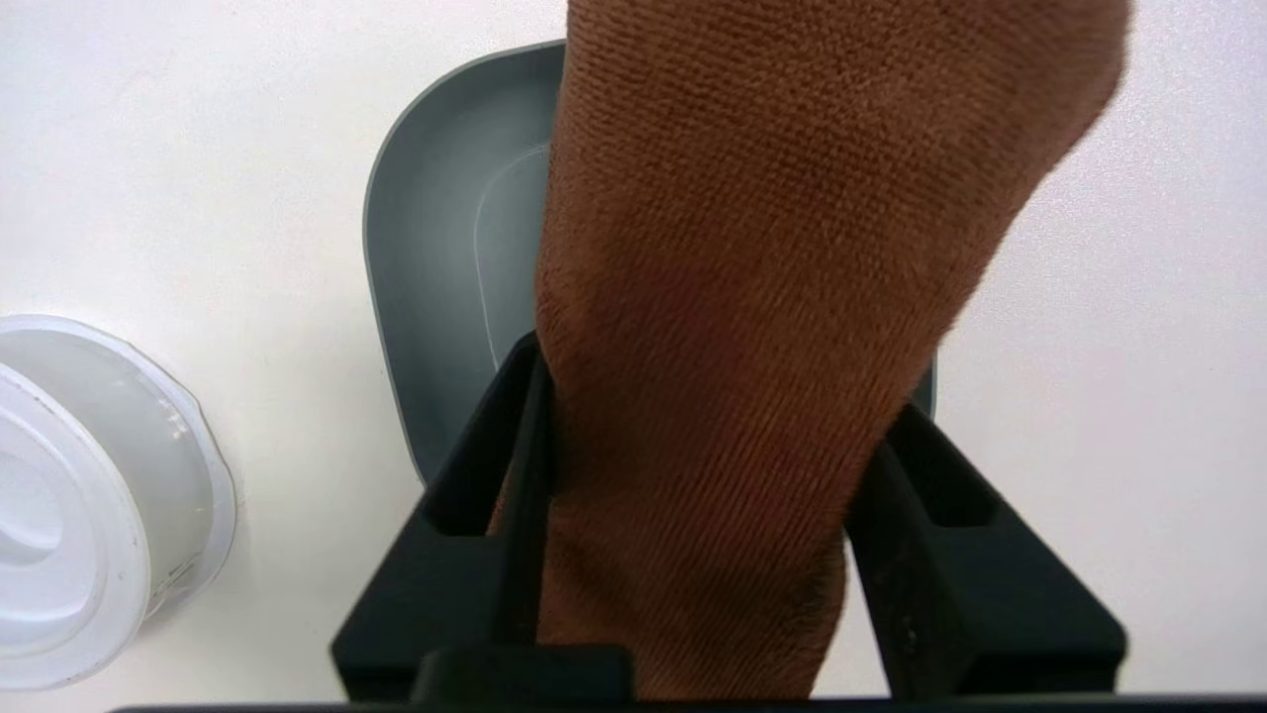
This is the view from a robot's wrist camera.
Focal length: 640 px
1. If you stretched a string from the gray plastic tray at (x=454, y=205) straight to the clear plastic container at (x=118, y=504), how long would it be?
Around 123 mm.
